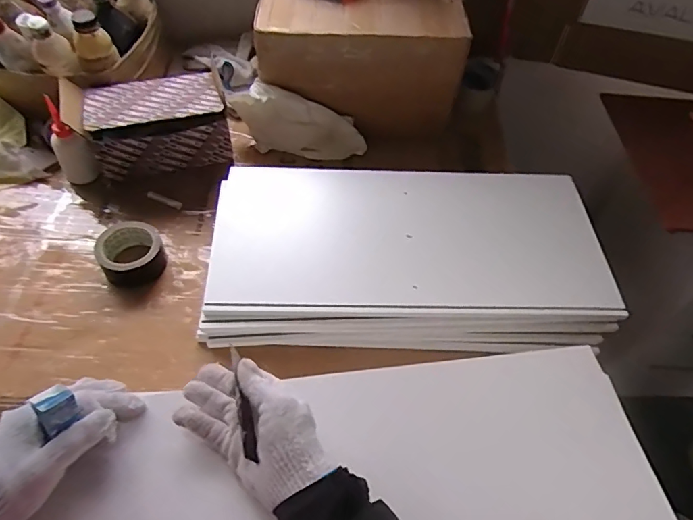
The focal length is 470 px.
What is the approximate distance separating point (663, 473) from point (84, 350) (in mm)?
1408

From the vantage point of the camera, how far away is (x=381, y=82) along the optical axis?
812 millimetres

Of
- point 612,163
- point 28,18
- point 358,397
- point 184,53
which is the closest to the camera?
point 358,397

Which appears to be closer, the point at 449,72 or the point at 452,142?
the point at 449,72

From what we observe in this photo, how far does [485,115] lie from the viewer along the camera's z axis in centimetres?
100.6

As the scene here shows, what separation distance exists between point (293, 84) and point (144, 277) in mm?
403

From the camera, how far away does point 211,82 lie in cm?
81.2

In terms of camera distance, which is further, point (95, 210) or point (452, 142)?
point (452, 142)

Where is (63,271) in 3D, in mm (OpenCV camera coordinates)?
(-422, 17, 699)

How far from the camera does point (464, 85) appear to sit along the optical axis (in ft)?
3.06

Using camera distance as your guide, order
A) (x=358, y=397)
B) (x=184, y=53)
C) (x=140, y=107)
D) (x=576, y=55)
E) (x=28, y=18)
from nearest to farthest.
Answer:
(x=358, y=397)
(x=28, y=18)
(x=140, y=107)
(x=184, y=53)
(x=576, y=55)

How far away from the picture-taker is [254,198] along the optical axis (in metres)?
0.73

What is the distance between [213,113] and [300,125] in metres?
0.18

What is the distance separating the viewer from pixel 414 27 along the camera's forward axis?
30.62 inches

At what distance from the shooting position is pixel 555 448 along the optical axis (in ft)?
1.55

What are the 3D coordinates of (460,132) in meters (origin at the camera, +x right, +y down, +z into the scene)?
(0.244, -0.274, 1.007)

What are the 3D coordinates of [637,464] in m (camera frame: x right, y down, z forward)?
(0.278, 0.196, 0.450)

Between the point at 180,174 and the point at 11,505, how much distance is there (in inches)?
24.02

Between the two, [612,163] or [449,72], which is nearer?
[449,72]

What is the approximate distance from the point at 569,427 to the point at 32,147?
869mm

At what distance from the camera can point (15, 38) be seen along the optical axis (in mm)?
650

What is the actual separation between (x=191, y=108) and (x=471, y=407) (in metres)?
0.60

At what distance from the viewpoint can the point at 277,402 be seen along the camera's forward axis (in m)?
0.38
